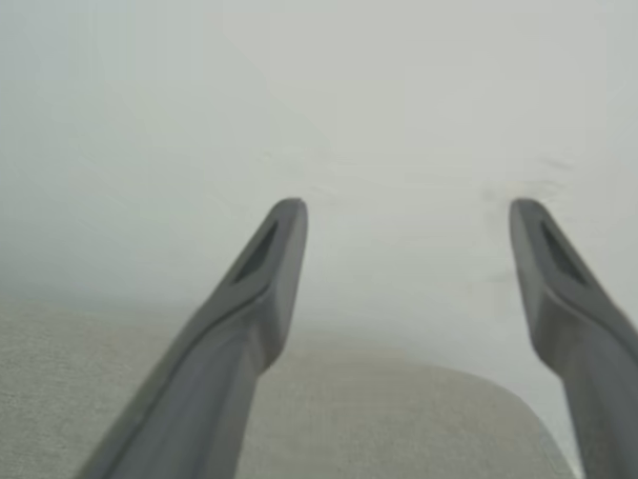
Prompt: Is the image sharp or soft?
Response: Soft and slightly blurry

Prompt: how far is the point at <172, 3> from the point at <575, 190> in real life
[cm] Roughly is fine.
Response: 43cm.

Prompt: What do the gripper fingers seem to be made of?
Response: They seem to be made of grey plastic or rubber.

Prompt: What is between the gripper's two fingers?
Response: Nothing, just an empty gap

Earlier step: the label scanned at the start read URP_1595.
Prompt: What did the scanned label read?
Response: URP_1595

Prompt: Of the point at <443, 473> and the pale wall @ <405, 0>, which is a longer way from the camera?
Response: The pale wall @ <405, 0>.

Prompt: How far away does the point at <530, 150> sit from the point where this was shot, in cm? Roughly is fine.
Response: 49cm.

